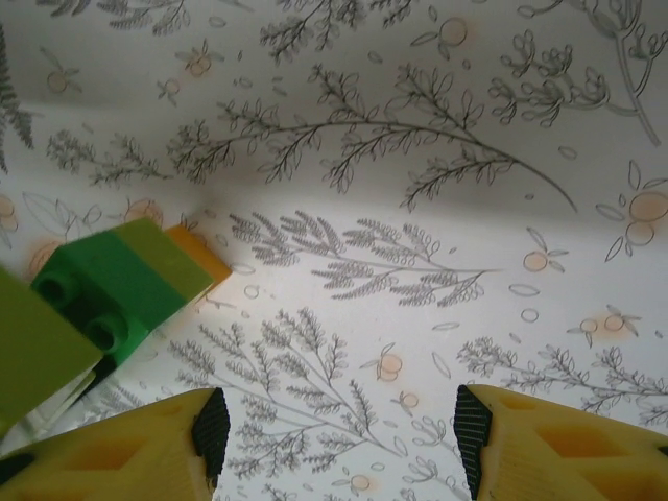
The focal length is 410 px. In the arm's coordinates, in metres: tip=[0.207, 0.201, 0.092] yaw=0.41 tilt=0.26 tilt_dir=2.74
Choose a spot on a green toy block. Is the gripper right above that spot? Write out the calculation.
Green toy block: at (144, 237)
Spot straight below the gripper: (374, 287)
Offset right in the picture ≈ -0.080 m
Offset up in the picture ≈ 0.027 m
Picture right, in the arm's axes = (cos(yaw), sin(yaw)) = (cos(0.41), sin(0.41)) = (0.917, 0.399)
Picture up, in the arm's axes = (-sin(yaw), cos(yaw)) = (-0.399, 0.917)
Move = offset right · picture right + offset up · picture up = -0.080 · (0.917, 0.399) + 0.027 · (-0.399, 0.917) = (-0.084, -0.007) m
Target = tip + move = (0.207, 0.201) + (-0.084, -0.007) = (0.123, 0.194) m
Distance to move = √((-0.084)² + (-0.007)²) = 0.084 m
Lined up (within 0.02 m)? 0.084 ≥ 0.02, so no
